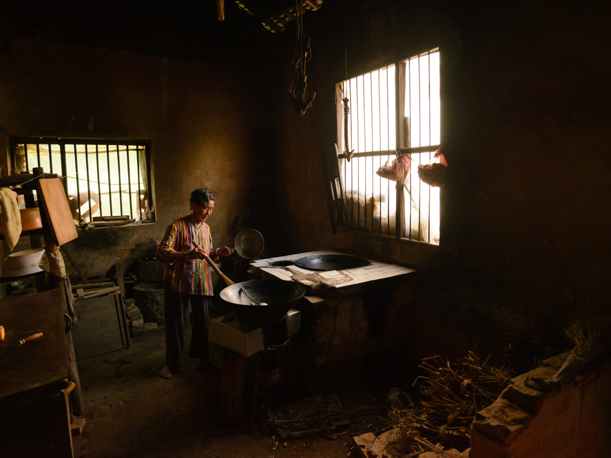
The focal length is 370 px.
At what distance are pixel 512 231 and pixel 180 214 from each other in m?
5.23

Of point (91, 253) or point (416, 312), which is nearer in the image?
point (416, 312)

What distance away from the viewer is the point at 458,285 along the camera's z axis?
4.01m

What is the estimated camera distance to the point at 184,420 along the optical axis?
370 cm

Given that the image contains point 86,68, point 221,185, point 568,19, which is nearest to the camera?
point 568,19

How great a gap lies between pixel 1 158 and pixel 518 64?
660cm

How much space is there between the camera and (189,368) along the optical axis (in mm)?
4694

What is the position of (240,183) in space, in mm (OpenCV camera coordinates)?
(-1275, -893, 7245)

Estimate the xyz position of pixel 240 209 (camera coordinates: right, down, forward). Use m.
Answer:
(-1.29, -0.39, 7.26)

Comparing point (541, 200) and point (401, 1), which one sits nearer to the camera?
point (541, 200)

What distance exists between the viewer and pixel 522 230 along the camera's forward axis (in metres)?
3.38

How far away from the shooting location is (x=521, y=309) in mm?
3439

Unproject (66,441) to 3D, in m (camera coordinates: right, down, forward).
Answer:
(-1.24, 1.10, 1.89)

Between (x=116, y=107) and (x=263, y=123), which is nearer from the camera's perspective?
(x=116, y=107)

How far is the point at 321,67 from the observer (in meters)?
5.66

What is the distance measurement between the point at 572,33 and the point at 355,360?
3.60 meters

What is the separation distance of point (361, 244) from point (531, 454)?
336 cm

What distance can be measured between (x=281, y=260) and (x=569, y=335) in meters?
3.29

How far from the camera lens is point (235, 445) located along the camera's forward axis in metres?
3.34

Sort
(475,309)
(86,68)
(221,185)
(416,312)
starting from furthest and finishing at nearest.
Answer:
(221,185) → (86,68) → (416,312) → (475,309)

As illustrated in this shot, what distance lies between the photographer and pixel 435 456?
7.60ft

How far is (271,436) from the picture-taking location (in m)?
3.47

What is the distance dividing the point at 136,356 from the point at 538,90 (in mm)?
5528
